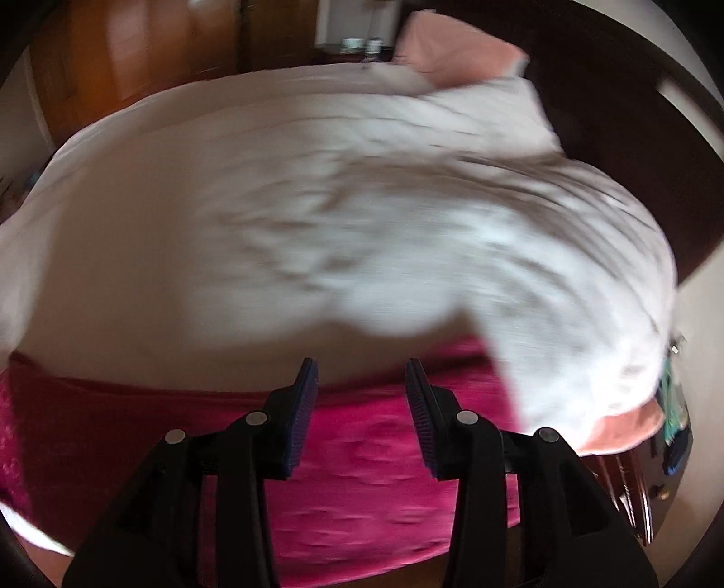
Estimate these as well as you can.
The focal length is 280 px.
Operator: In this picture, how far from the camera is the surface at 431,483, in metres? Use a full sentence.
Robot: In this image, the depth of the surface at 431,483 is roughly 0.194 metres.
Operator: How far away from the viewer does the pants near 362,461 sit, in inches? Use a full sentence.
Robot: The pants near 362,461 sits 8.0 inches from the camera.
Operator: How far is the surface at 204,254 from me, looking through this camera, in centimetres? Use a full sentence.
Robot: From the viewpoint of this photo, the surface at 204,254 is 32.3 centimetres away.
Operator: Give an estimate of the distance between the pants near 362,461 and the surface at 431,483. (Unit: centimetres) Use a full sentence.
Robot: The vector from the pants near 362,461 to the surface at 431,483 has a length of 6.4 centimetres.
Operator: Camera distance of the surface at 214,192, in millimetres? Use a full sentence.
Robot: The surface at 214,192 lies at roughly 375 millimetres from the camera.
